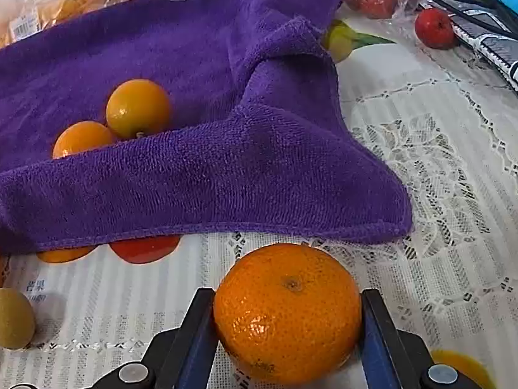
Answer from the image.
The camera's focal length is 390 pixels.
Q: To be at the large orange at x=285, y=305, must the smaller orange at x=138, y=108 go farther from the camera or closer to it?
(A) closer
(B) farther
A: A
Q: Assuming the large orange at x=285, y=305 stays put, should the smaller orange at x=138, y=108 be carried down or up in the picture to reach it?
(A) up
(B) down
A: B
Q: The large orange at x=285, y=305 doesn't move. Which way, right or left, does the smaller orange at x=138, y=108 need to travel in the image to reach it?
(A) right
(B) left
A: A
